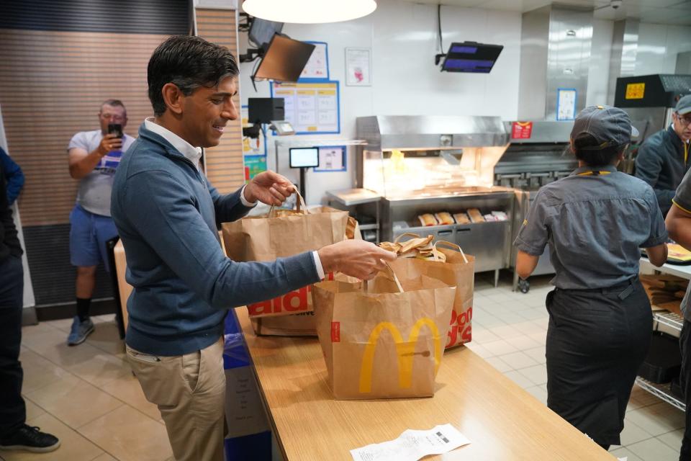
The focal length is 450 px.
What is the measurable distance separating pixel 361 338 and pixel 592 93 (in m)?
5.95

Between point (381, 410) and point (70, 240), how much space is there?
10.9 feet

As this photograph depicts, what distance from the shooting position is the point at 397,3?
4676mm

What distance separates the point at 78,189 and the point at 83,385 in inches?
62.2

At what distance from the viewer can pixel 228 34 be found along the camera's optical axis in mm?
3236

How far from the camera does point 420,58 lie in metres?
4.87

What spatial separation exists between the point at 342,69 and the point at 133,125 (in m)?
2.05

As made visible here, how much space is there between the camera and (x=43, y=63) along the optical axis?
142 inches

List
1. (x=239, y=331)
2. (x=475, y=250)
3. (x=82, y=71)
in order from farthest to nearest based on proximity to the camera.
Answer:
(x=475, y=250) → (x=82, y=71) → (x=239, y=331)

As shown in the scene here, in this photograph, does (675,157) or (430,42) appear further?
(430,42)

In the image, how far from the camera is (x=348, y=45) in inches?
179

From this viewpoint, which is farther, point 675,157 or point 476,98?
point 476,98

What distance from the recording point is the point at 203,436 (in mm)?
1360

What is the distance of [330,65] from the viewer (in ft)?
14.9

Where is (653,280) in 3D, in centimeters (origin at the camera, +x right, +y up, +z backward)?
(190, -31, -281)

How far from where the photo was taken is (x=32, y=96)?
363cm

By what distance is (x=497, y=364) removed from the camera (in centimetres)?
314

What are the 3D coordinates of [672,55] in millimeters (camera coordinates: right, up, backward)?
(4534, 2429, -6297)

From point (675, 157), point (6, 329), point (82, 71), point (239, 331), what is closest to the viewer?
point (239, 331)

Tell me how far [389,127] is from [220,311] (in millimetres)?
3270

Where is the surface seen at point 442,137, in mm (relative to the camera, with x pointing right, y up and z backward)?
(962, 926, -4516)

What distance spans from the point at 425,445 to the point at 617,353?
1076 mm

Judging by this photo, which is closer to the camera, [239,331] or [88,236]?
[239,331]
